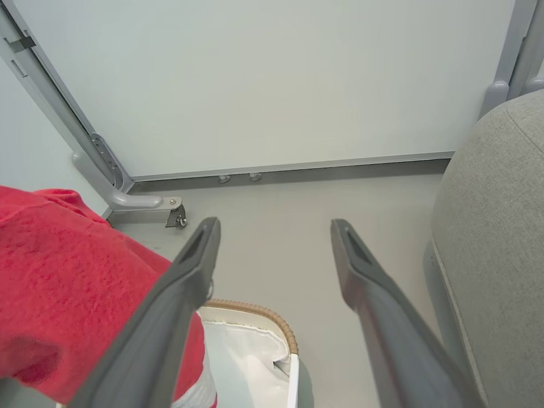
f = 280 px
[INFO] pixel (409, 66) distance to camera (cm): 52.9
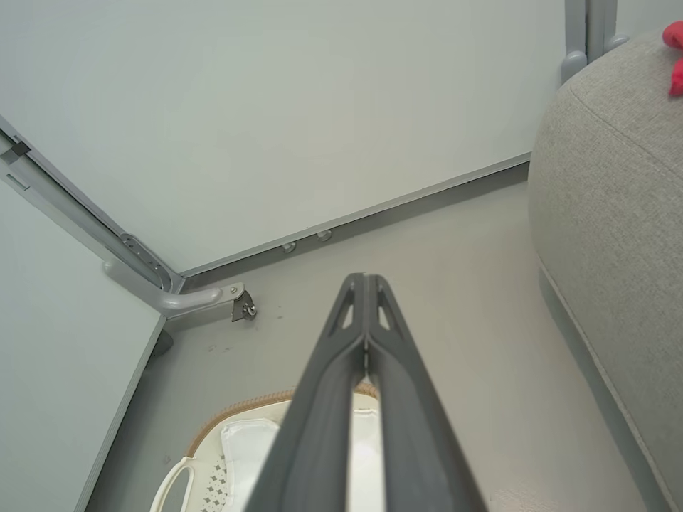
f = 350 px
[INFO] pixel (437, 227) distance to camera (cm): 73.2
